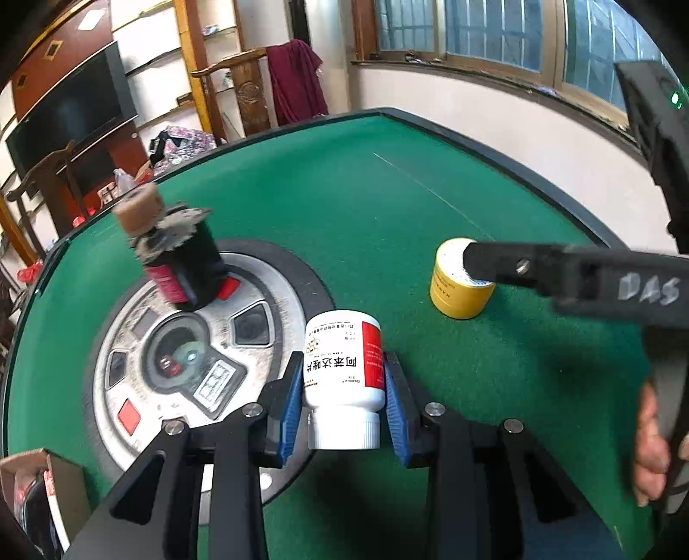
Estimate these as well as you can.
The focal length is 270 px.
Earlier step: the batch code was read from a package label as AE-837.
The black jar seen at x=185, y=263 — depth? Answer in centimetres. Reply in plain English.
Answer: Looks like 14.8 centimeters.
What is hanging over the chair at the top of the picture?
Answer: A dark maroon cloth
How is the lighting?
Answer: Bright indoor lighting
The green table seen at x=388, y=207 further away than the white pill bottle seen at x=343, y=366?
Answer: yes
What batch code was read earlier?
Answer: AE-837
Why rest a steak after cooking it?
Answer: Resting lets the juices settle so less runs out when it is cut.
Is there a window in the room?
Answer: Yes, there is a window along the wall.
